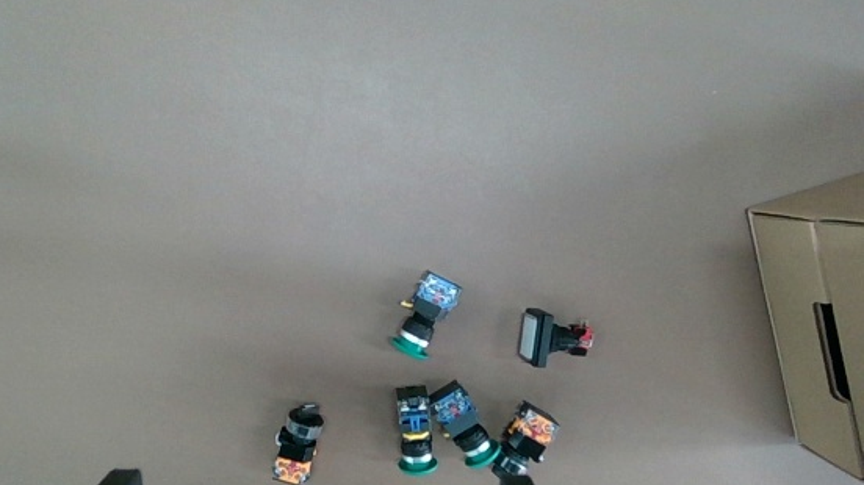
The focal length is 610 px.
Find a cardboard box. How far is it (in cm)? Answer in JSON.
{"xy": [806, 232], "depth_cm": 49.6}
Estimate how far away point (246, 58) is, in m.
0.554
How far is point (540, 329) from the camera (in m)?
0.562
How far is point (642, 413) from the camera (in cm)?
60.3
